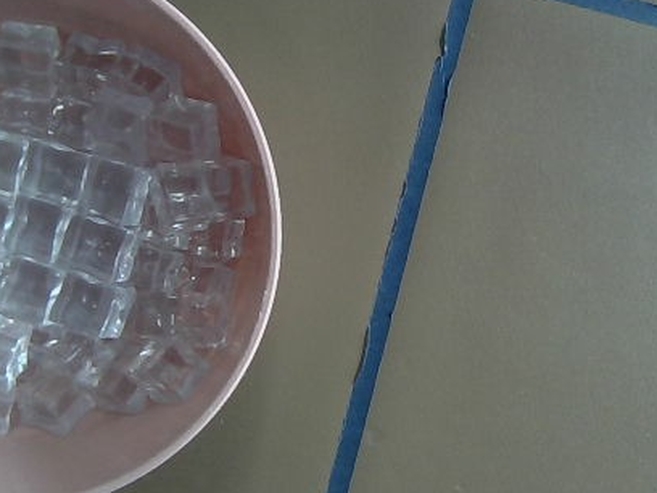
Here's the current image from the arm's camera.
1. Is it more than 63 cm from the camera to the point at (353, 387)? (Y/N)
N.
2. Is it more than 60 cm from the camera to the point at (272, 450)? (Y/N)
N.
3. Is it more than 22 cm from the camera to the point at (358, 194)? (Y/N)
Y.
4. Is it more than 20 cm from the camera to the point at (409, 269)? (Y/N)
Y.
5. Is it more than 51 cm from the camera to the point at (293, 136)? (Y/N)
N.
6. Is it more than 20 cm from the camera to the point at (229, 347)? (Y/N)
Y.
